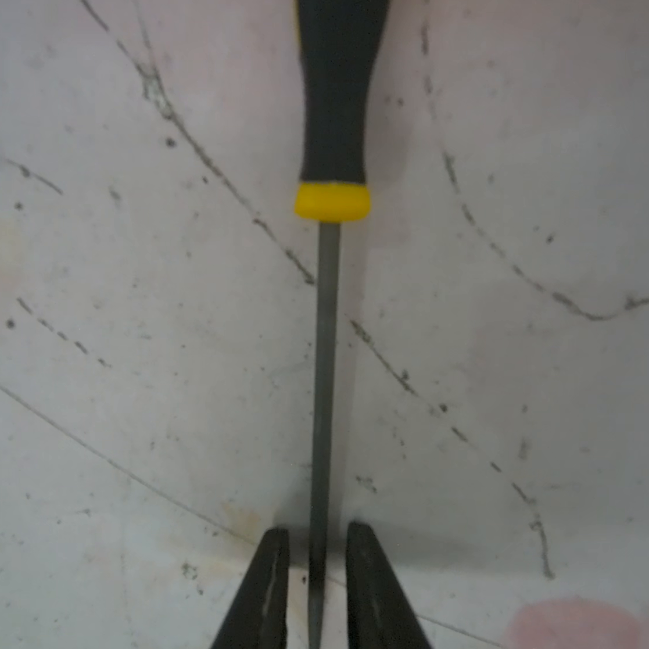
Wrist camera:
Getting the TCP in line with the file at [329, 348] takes 0.003 meters to the right and 0.048 meters up.
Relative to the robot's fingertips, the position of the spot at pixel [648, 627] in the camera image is lower.
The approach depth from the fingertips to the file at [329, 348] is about 0.008 meters.
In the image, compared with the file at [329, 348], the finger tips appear lower.
